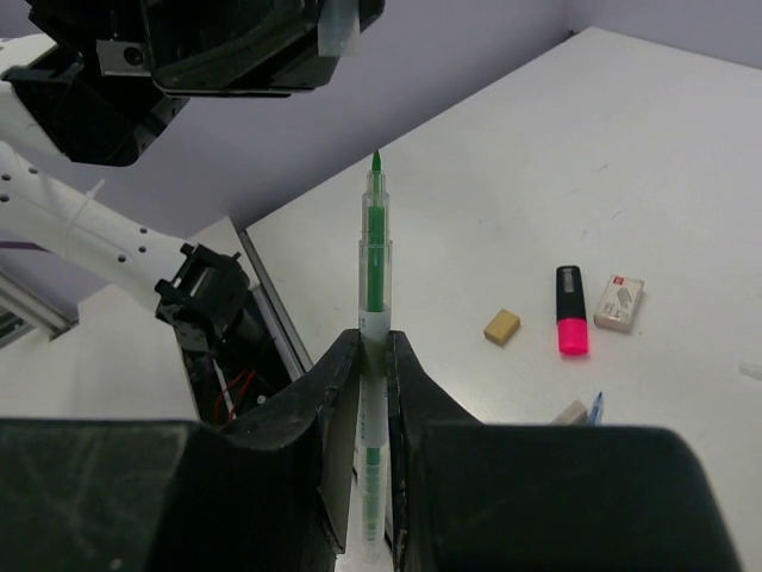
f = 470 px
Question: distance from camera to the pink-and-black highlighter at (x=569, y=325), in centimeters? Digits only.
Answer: 44.0

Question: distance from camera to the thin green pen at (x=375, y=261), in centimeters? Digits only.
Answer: 14.0

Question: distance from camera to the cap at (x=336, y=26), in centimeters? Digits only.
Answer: 10.8

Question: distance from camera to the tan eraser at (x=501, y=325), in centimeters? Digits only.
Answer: 46.8

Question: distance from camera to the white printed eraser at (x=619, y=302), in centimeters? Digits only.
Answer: 44.1

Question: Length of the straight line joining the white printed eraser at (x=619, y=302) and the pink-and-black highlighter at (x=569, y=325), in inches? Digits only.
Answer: 2.1

